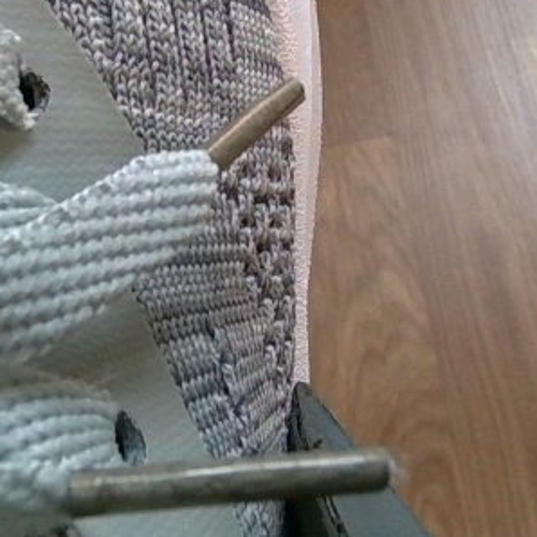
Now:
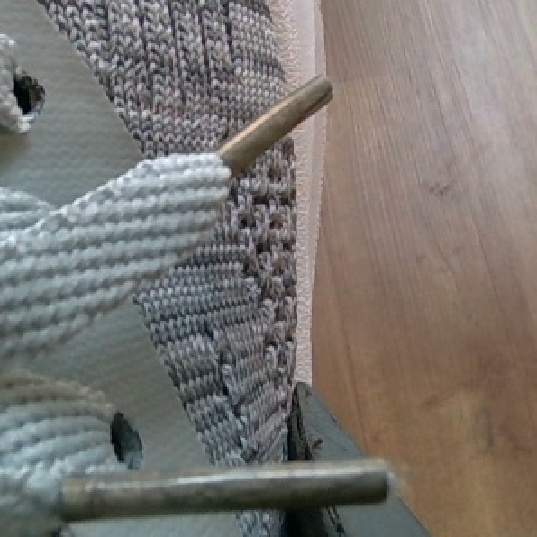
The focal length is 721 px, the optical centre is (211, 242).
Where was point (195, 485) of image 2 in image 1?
moved
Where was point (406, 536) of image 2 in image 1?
on the gripper
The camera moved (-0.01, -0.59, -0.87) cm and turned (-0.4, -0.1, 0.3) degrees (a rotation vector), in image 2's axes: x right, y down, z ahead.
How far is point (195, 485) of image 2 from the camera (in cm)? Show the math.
Match in image 1: it moved, so can't triangulate
Estimated depth ≈ 6.0 cm
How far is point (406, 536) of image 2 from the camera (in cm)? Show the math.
Match in image 1: it moves with the camera, so can't triangulate
Estimated depth ≈ 7.1 cm
